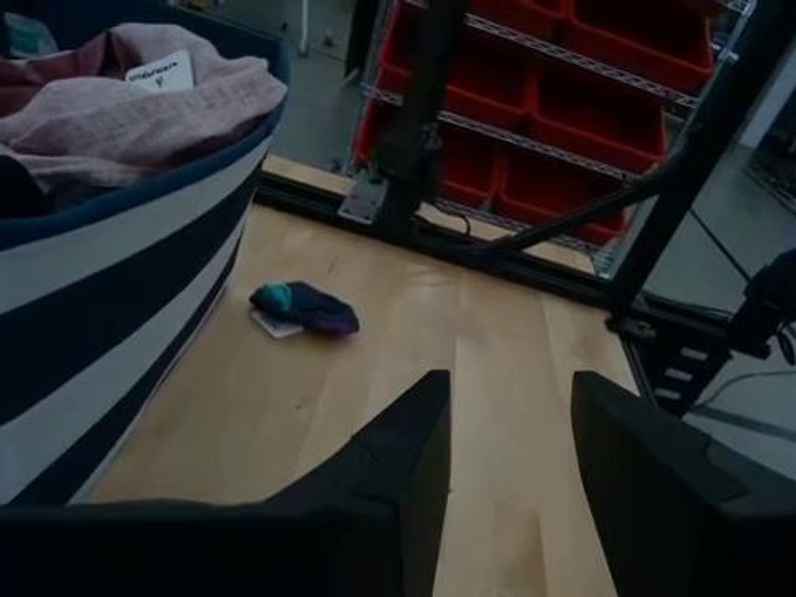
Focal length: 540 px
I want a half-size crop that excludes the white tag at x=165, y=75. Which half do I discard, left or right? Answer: left
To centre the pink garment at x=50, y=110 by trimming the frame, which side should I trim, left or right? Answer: right
